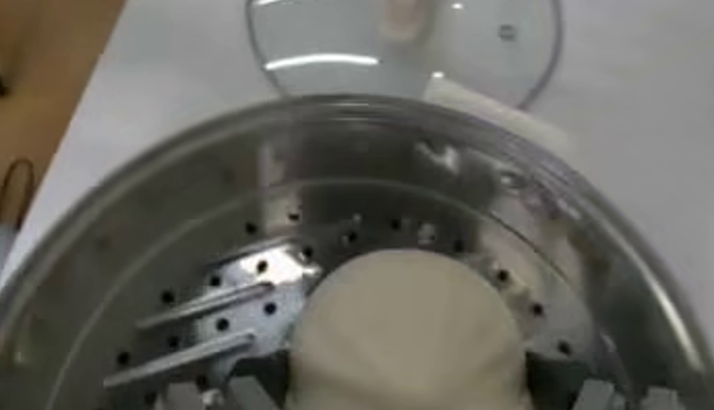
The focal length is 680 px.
> How far into the scene is pixel x=406, y=398, counting from the camera?
About 8.6 inches.
> how far away is pixel x=168, y=328 from the camera in this shot
About 13.3 inches.
> I'd like the distance from the camera to pixel x=640, y=280.
About 10.9 inches.
> Depth estimate for pixel x=421, y=206, please.
About 14.4 inches.
> Do you think pixel x=261, y=63 or pixel x=506, y=119 is closer to the camera?
Pixel x=506, y=119.
> Find the distance between pixel x=247, y=27 and the camera.
About 23.6 inches.
